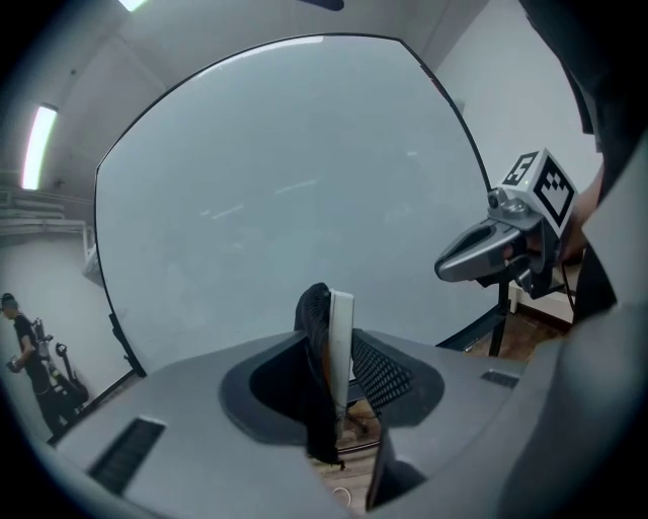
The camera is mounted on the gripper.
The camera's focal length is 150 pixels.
How far do you reckon the eraser located at (331, 341) is from the whiteboard located at (284, 171) in mm?
252
Estimate the camera's range to the whiteboard located at (284, 171). Answer in mm.
230
Give the depth of the eraser located at (331, 341) relative to the camera. Answer in mm.
106
Please tell me the depth of the point at (240, 220) as seen from the camera. Answer in mm.
236
